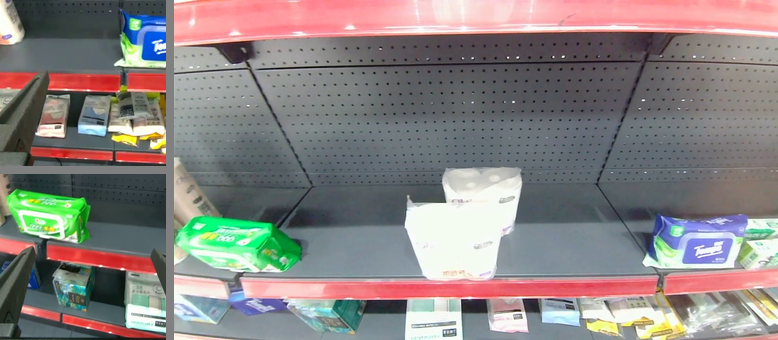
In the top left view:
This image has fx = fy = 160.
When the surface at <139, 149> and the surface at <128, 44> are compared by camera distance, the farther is the surface at <139, 149>.
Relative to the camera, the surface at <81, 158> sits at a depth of 699 mm.
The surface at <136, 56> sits 331 mm from the camera.
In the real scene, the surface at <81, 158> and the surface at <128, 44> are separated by 546 mm, point to point.
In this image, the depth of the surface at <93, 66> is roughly 375 mm.
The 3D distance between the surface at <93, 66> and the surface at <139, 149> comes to 450 mm.
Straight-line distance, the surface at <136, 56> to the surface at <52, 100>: 549 mm.
